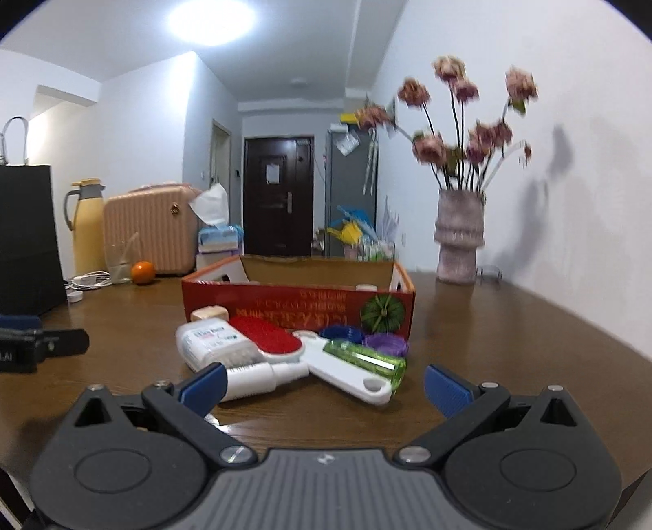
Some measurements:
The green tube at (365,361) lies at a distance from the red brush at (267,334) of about 5 inches.
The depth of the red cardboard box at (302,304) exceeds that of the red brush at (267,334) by 2 inches.
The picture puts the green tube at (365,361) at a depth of 11 inches.
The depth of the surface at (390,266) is 23 inches.
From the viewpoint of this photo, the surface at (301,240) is 195 inches away.
